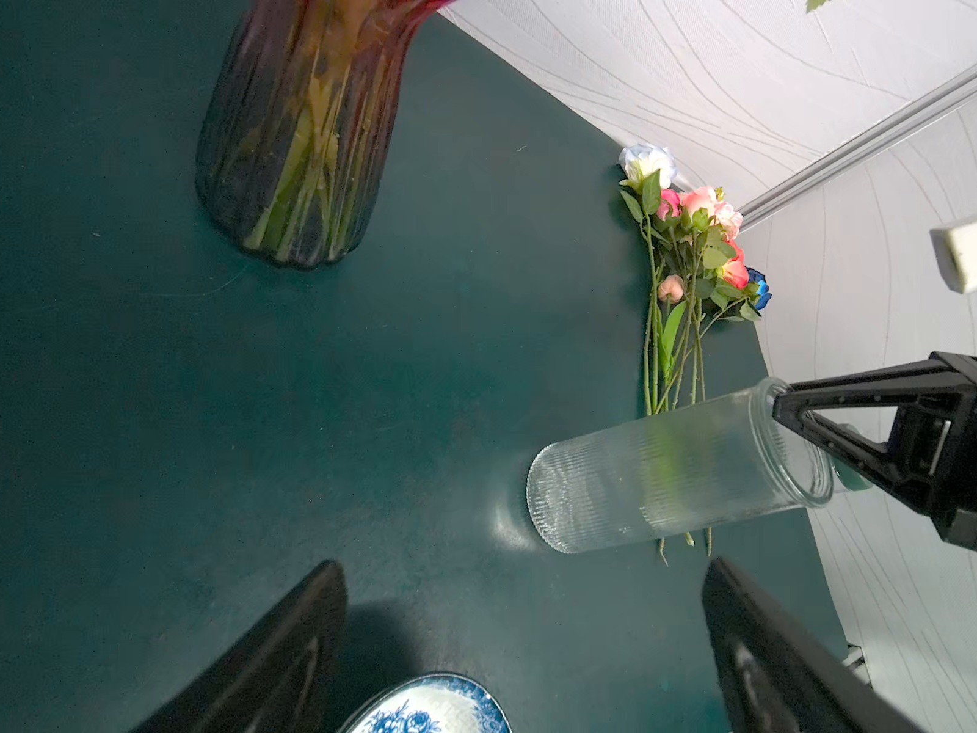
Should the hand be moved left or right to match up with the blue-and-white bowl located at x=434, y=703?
left

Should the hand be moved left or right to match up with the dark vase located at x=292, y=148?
left

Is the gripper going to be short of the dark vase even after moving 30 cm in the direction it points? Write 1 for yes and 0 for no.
0

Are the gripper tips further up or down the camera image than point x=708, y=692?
up

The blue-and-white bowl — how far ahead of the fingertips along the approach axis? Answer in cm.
5.9 cm

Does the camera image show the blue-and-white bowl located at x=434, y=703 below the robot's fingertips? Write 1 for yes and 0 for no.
1

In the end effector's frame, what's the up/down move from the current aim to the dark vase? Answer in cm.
up: 8.1 cm

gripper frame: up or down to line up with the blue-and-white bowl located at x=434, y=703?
down

